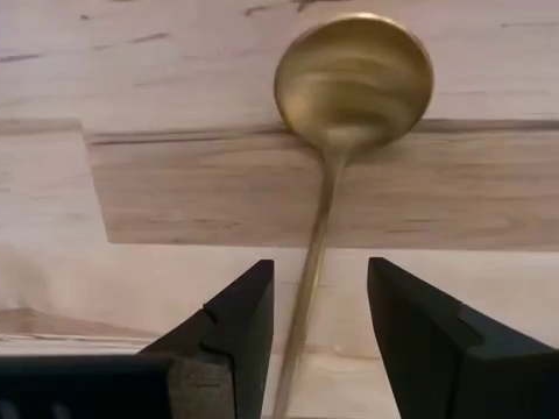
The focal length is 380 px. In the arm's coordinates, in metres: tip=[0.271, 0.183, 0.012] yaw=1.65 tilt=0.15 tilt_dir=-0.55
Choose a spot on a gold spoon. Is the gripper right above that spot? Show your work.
Gold spoon: at (354, 76)
Going straight down, the gripper lands at: (324, 236)
Gap right in the picture: about 0.005 m
Gap up in the picture: about 0.052 m
Picture right, in the arm's axes = (cos(yaw), sin(yaw)) = (cos(1.65), sin(1.65)) = (-0.079, 0.997)
Picture up, in the arm's axes = (-sin(yaw), cos(yaw)) = (-0.997, -0.079)
Move = gap right * picture right + gap up * picture up = 0.005 * (-0.079, 0.997) + 0.052 * (-0.997, -0.079) = (-0.052, 0.001) m
New position = tip + move = (0.271, 0.183) + (-0.052, 0.001) = (0.219, 0.184) m
Distance to move = sqrt((-0.052)^2 + 0.001^2) = 0.052 m
Lined up (within 0.02 m)? 0.052 >= 0.02, so no
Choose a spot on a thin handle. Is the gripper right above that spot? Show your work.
Thin handle: at (312, 279)
Going straight down, the gripper lands at: (324, 236)
Gap right in the picture: about -0.003 m
Gap up in the picture: about -0.018 m
Picture right, in the arm's axes = (cos(yaw), sin(yaw)) = (cos(1.65), sin(1.65)) = (-0.079, 0.997)
Picture up, in the arm's axes = (-sin(yaw), cos(yaw)) = (-0.997, -0.079)
Move = gap right * picture right + gap up * picture up = -0.003 * (-0.079, 0.997) + (-0.018) * (-0.997, -0.079) = (0.018, -0.002) m
New position = tip + move = (0.271, 0.183) + (0.018, -0.002) = (0.289, 0.181) m
Distance to move = sqrt(0.018^2 + (-0.002)^2) = 0.018 m
Lined up (within 0.02 m)? 0.018 < 0.02, so yes
